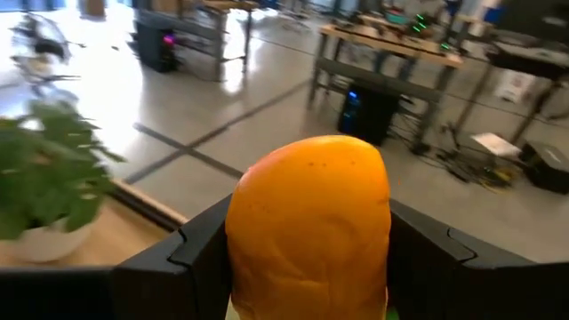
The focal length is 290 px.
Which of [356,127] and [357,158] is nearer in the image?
[357,158]

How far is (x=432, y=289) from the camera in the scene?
0.066 meters

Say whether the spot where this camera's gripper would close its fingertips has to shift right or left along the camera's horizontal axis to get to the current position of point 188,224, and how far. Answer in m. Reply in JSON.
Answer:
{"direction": "left", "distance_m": 0.036}

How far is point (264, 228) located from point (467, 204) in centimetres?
255.4

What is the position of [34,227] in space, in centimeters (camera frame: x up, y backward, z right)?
(-7.6, -31.3, -27.2)

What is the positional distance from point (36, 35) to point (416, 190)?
3.632 metres

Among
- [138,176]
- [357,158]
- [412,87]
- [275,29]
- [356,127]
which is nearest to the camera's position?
[357,158]

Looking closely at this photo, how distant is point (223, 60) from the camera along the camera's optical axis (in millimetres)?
3357

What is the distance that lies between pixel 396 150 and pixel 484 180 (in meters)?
0.746

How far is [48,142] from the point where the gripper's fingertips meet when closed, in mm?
344

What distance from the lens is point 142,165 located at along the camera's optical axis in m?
1.965

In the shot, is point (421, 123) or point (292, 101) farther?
point (292, 101)

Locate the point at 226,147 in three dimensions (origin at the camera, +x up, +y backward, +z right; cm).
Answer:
(8.2, -231.0, -45.4)

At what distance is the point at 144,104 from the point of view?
2.672 m

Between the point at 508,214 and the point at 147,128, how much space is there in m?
2.884

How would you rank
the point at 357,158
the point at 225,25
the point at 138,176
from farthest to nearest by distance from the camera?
the point at 225,25, the point at 138,176, the point at 357,158

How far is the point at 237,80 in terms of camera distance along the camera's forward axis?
11.412 feet

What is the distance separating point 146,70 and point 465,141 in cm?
352.6

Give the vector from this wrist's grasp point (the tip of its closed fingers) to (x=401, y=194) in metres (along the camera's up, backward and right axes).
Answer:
(-0.258, -2.070, 0.879)

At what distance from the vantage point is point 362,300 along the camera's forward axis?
7.8 cm

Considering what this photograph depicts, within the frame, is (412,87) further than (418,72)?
No

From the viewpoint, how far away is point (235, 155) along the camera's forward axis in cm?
223.9

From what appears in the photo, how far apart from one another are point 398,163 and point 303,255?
2662mm

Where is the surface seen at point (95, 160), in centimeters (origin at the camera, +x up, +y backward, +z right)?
(-0.4, -35.3, -23.1)

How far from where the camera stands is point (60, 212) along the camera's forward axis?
0.317 m

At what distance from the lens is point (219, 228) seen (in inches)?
3.05

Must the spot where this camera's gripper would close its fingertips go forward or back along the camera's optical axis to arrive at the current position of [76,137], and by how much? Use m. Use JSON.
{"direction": "forward", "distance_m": 0.236}
